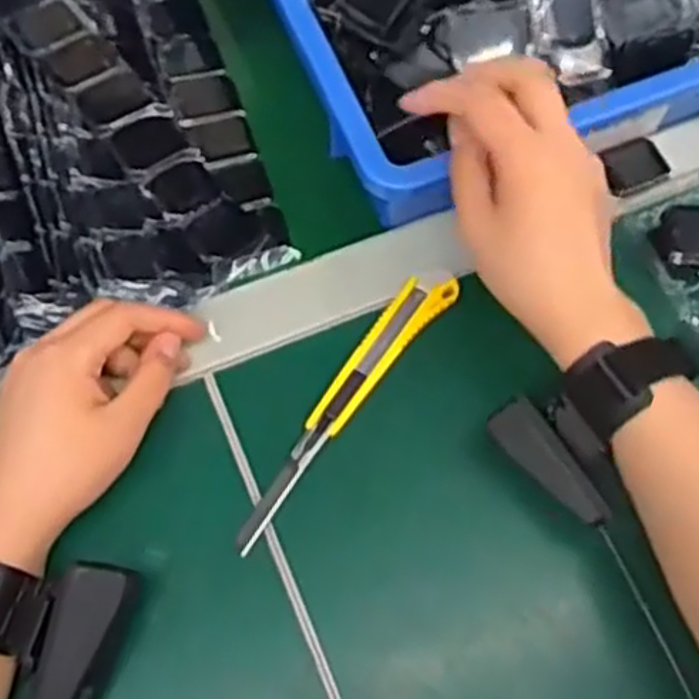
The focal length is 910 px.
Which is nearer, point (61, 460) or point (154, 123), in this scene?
point (61, 460)

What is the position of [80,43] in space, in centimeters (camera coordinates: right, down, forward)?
(-15.9, -18.1, 53.6)

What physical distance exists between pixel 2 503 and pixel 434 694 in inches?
10.02

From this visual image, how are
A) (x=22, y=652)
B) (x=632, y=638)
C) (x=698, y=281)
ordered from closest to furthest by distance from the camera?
(x=22, y=652) → (x=632, y=638) → (x=698, y=281)

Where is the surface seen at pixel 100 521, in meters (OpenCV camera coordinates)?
(-0.120, 0.083, 0.438)

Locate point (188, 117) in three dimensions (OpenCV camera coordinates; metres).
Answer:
(-0.097, -0.140, 0.547)

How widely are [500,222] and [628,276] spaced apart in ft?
0.42

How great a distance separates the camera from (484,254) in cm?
42.5

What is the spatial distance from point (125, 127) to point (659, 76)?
0.29m

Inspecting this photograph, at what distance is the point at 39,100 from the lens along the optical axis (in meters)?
0.52

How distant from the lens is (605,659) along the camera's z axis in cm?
46.2

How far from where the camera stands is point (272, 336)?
496mm

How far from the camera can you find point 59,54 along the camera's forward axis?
1.744ft

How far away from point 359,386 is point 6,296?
19.1 centimetres

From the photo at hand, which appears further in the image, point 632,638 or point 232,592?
point 232,592

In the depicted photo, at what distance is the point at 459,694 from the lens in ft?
1.64

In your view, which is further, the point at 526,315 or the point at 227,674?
the point at 227,674

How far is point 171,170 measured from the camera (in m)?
0.52

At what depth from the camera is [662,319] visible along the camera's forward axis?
501 millimetres

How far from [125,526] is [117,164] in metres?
0.20

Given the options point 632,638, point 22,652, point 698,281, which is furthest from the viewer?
point 698,281

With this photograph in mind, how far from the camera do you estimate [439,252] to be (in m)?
0.51

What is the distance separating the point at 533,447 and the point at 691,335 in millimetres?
118
